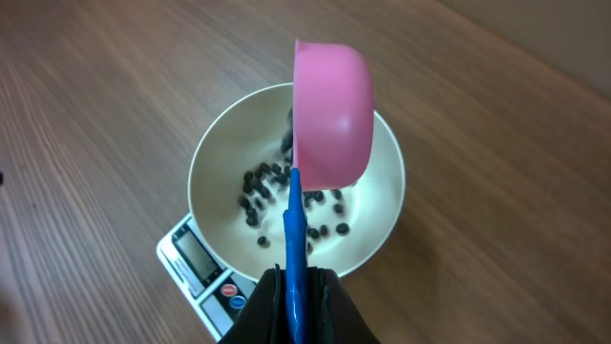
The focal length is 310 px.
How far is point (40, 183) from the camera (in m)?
0.38
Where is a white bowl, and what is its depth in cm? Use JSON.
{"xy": [241, 139], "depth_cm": 29.1}
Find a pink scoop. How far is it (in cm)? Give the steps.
Location: (331, 80)
Endpoints: (293, 115), (372, 115)
Span in pixels = 372 - 293 = 79 px
Actual span ~ 3.4 cm
Depth = focal length * actual span / span in pixels = 310 * 3.4 / 79 = 13.3 cm
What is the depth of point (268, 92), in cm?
27.3
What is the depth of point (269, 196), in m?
0.30
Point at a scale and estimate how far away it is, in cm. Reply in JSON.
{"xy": [217, 290], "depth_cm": 29.5}
